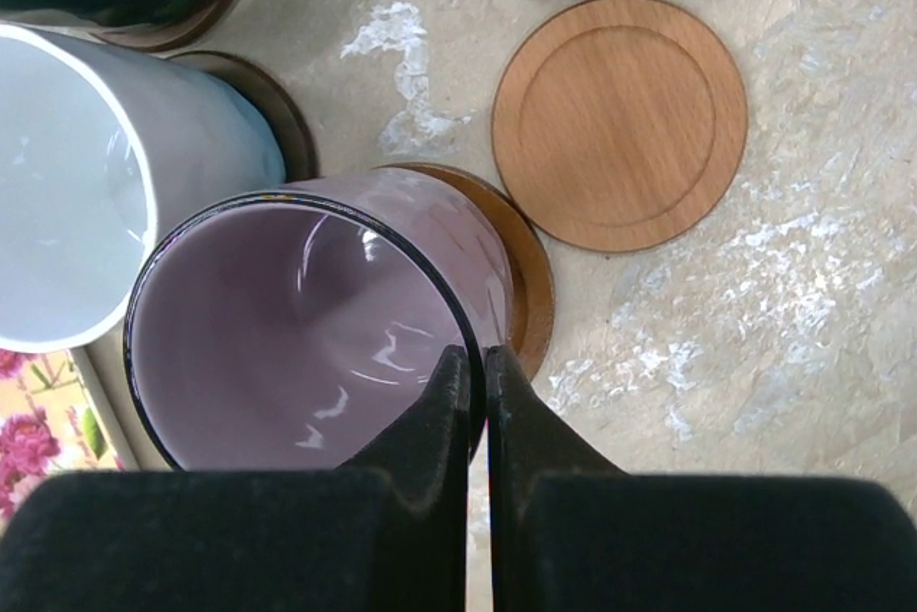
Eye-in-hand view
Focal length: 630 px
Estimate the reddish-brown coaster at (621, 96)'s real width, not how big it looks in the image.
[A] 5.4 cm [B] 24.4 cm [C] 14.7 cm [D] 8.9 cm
D
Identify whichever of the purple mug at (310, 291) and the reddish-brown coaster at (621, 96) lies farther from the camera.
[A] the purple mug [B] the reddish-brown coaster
B
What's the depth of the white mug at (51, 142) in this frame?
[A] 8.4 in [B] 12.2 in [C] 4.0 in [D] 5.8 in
A
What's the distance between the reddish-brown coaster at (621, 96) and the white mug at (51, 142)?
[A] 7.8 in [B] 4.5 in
A
